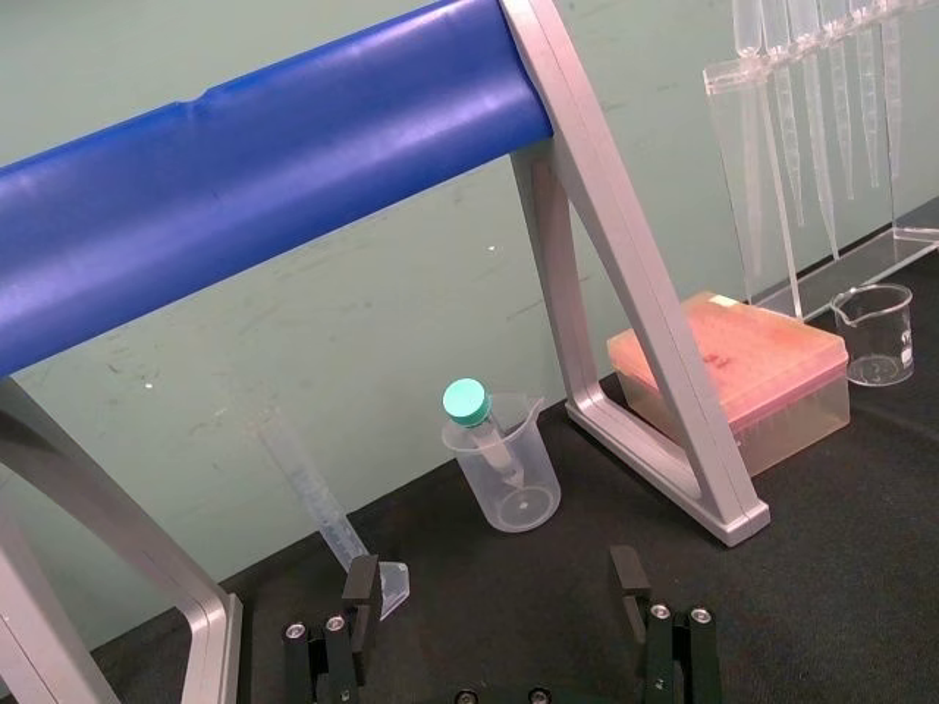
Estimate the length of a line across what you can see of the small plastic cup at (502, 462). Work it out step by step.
Physical size: about 4.8 cm
Edges: (462, 471), (548, 454)
Apparent size = sqrt((548 - 462)^2 + (471 - 454)^2) = 88 px
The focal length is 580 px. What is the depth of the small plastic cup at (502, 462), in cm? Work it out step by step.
Depth = focal length * physical size / apparent size = 580 * 4.8 / 88 = 31.6 cm
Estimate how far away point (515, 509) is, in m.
0.333
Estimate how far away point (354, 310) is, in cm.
65.1
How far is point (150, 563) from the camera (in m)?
0.337
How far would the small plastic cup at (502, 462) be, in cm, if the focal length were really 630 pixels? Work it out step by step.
Depth = focal length * physical size / apparent size = 630 * 4.8 / 88 = 34.4 cm
